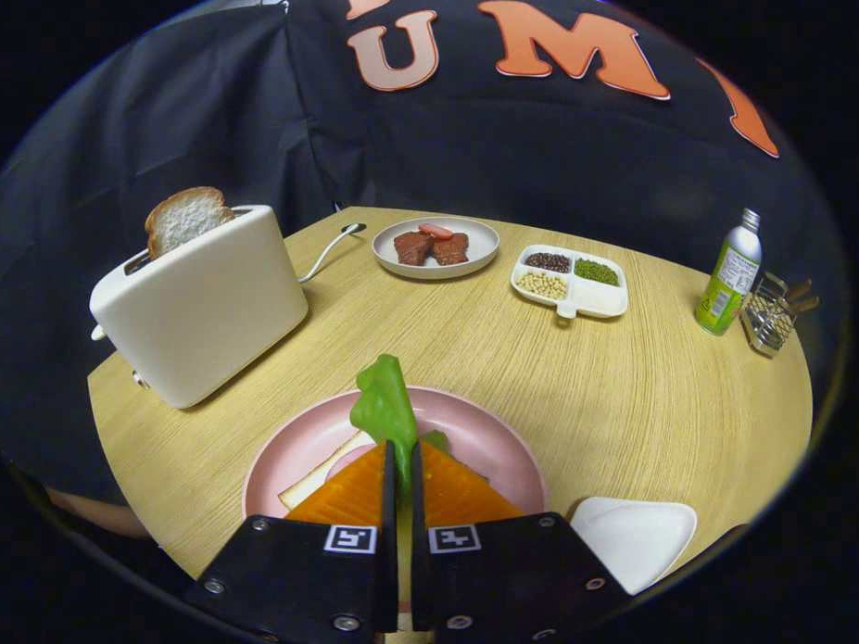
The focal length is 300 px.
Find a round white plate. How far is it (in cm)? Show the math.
Position in the image: (485, 238)
Opposite edges: (374, 251), (498, 244)
Apparent size = √((498 - 374)² + (251 - 244)²) = 124 px
Real size ≈ 19.7 cm
Distance from the camera = focal length × real size / apparent size = 300 × 19.7 / 124 = 47.7 cm
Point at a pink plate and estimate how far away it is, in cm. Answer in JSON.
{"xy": [489, 448], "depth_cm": 18.9}
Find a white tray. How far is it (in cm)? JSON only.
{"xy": [596, 298], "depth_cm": 31.1}
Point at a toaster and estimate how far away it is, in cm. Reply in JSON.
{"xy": [196, 308], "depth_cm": 22.3}
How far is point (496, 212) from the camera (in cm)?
66.4
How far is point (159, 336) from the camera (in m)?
0.199
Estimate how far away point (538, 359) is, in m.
0.272
